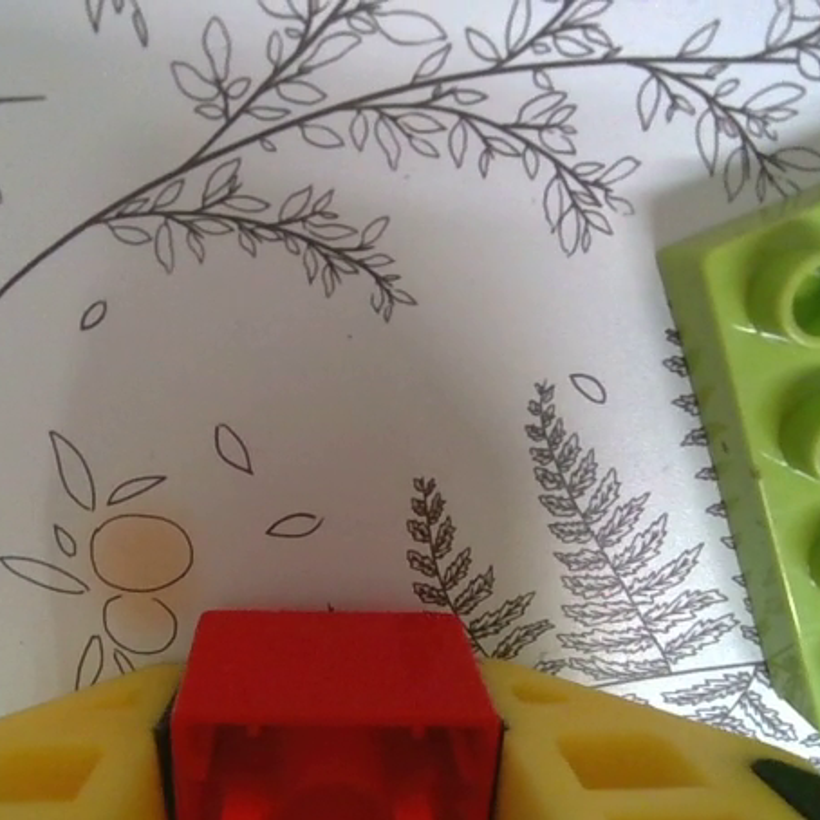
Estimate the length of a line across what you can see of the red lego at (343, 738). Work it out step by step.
Actual span ≈ 3.3 cm
Endpoints: (172, 738), (501, 738)
Span in pixels = 501 - 172 = 329 px
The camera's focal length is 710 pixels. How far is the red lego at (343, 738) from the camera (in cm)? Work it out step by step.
Distance = focal length × actual span / span in pixels = 710 × 3.3 / 329 = 7.1 cm
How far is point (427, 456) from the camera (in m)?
0.085
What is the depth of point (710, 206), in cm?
7.8
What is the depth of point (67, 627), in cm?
9.1
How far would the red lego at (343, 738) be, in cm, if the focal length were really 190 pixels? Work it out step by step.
Distance = focal length × actual span / span in pixels = 190 × 3.3 / 329 = 1.9 cm
